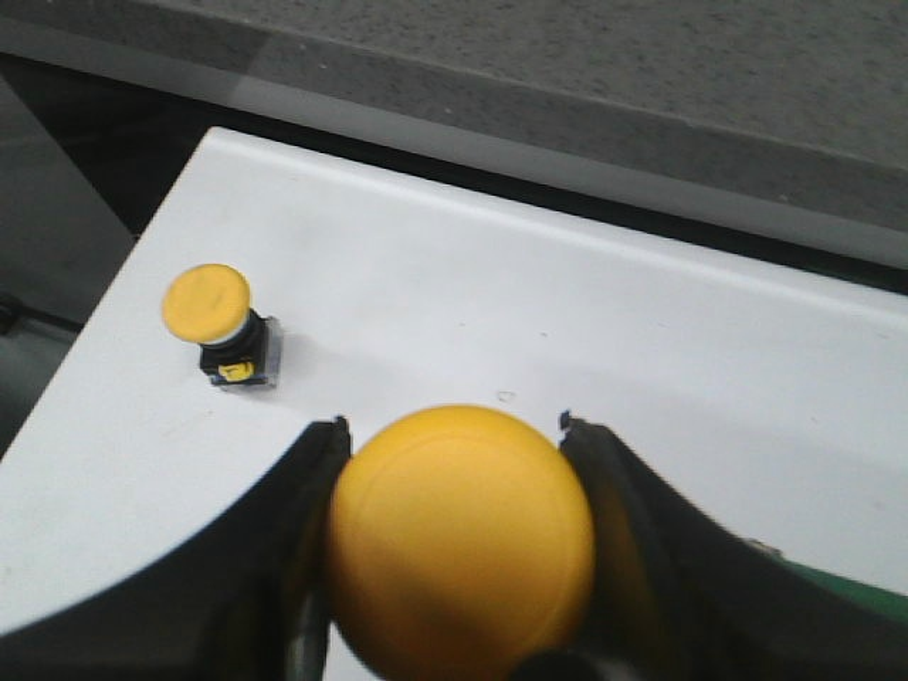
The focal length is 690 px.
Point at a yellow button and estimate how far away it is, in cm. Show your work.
Position in the image: (206, 301)
Edge pixels: (162, 303), (248, 303)
Span in the image = 248 − 162 = 86 px
Real span ≈ 3.7 cm
Distance from the camera = focal length × real span / span in the image = 690 × 3.7 / 86 = 29.7 cm
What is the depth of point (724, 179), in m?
0.330
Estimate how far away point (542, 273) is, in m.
0.385
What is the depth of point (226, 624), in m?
0.064
